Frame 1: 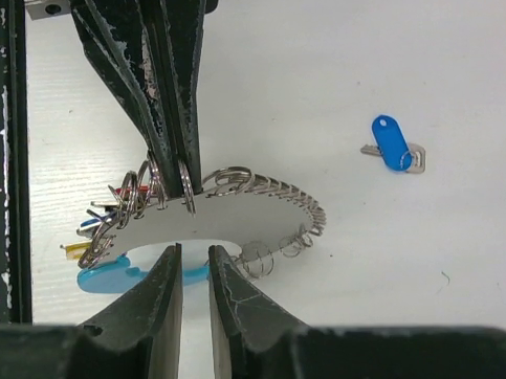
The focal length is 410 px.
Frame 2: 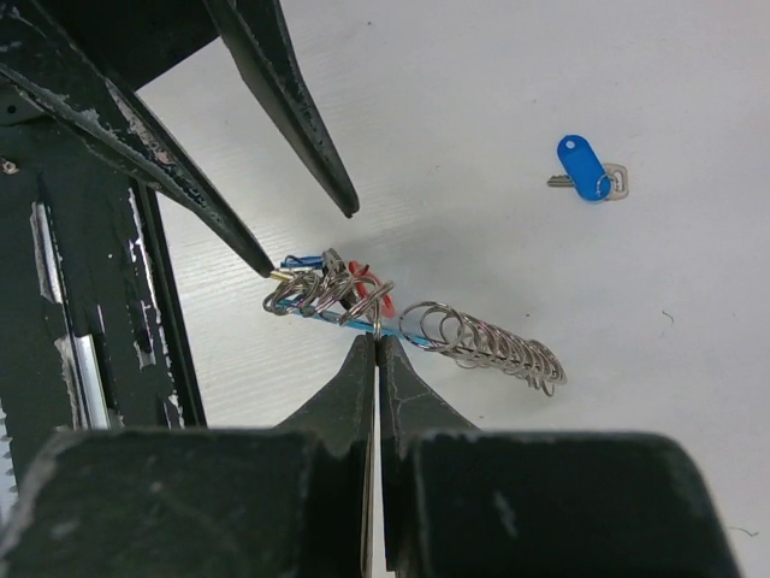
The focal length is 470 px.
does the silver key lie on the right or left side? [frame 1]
right
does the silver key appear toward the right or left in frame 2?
right
